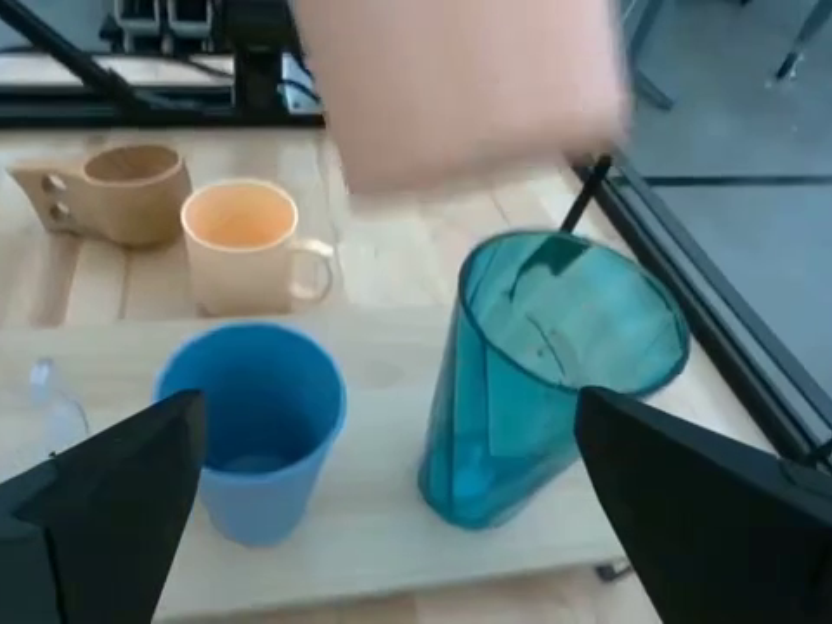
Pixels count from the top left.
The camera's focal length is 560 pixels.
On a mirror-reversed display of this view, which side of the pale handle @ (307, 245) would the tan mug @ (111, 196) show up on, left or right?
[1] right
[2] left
1
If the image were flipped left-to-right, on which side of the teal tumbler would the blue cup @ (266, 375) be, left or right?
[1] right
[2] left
1
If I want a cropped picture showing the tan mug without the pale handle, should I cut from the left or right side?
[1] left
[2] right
2
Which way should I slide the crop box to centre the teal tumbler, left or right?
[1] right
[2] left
1
